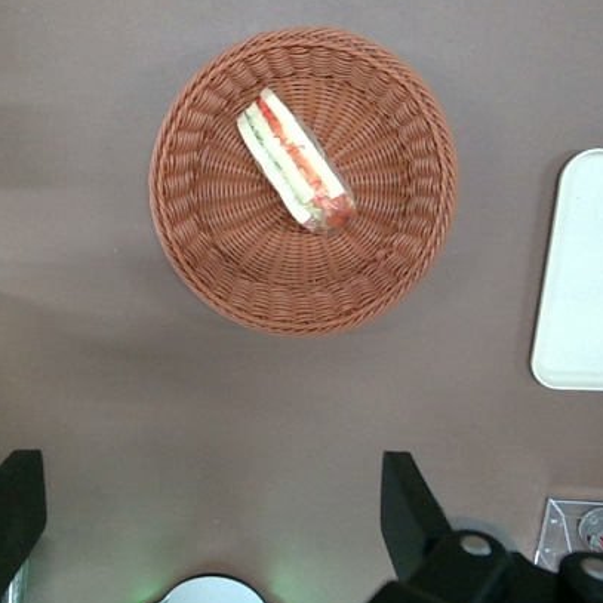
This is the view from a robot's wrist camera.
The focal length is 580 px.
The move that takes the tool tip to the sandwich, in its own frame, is 0.043 m to the right, 0.092 m up and 0.354 m forward.
